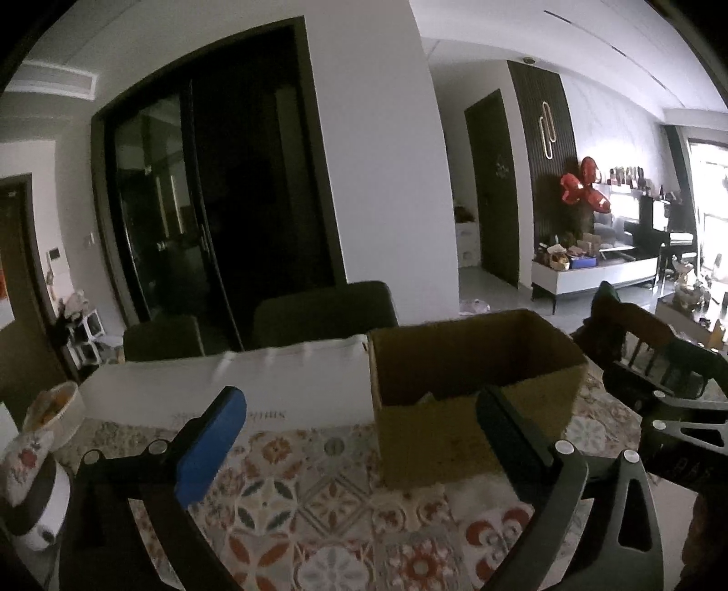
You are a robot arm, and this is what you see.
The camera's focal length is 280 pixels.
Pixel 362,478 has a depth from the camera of 31 cm.
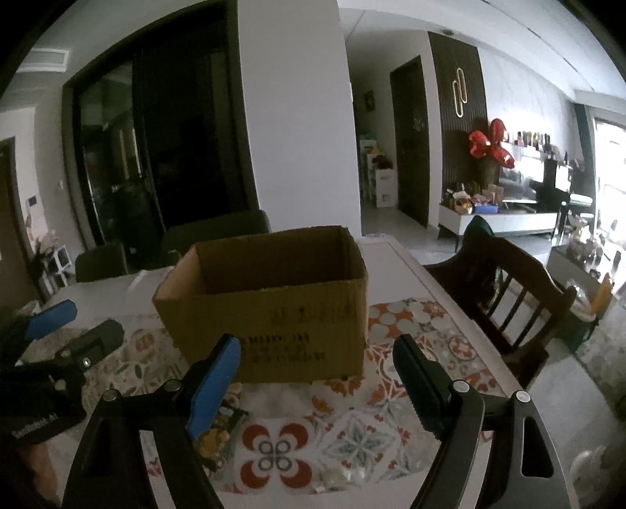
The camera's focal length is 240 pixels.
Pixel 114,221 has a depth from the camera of 135 cm.
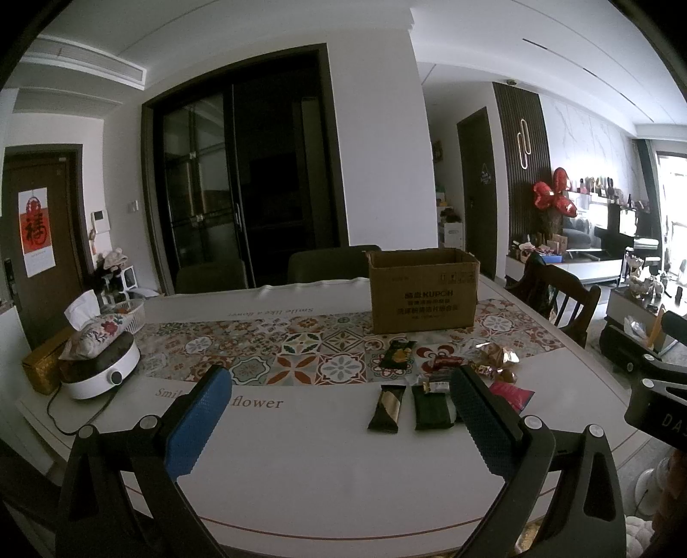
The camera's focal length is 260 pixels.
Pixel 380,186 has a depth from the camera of 155 cm.
